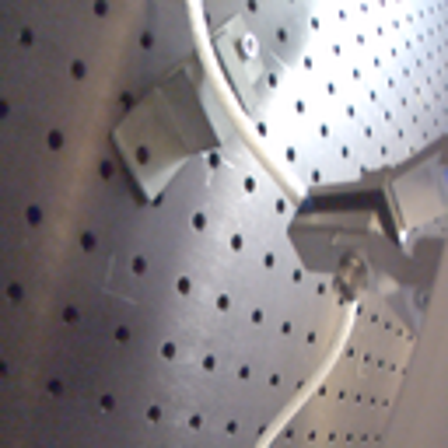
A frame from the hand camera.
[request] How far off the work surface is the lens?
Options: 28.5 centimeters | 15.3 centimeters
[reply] 15.3 centimeters
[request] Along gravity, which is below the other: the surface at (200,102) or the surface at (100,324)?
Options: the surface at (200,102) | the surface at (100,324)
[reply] the surface at (100,324)
